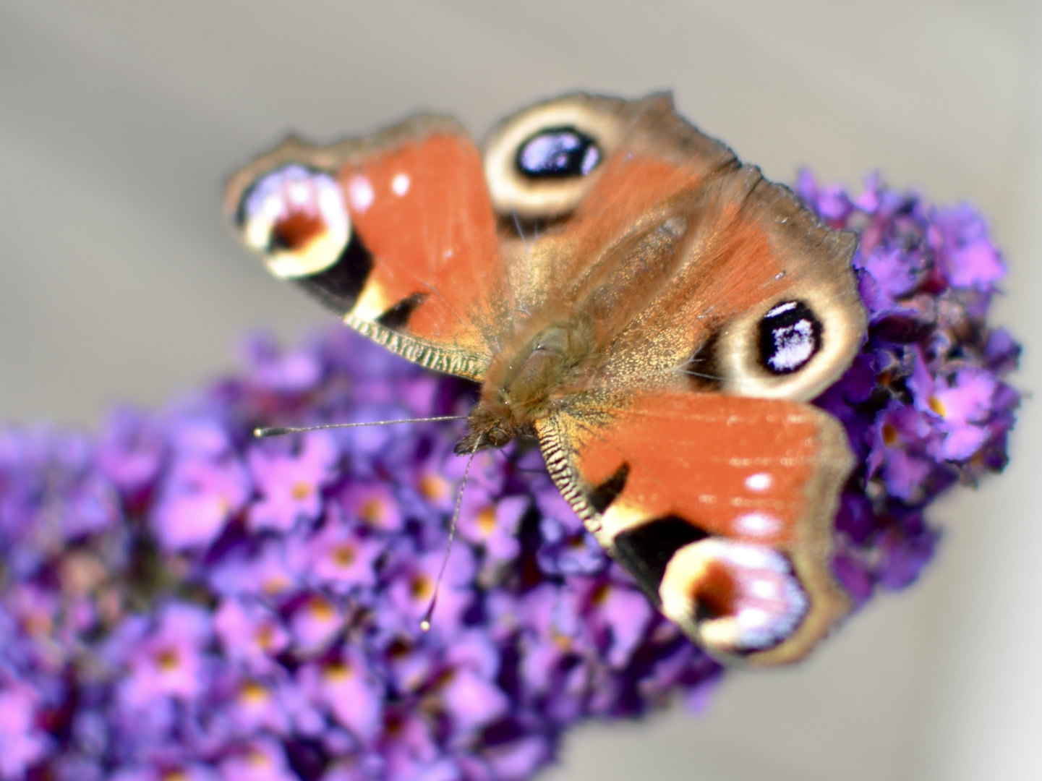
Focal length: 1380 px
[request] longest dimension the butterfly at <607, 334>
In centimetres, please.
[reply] approximately 5.4 cm
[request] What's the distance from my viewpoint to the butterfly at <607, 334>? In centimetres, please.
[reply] approximately 10.6 cm
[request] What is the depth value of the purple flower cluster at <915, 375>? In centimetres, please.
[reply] approximately 9.7 cm
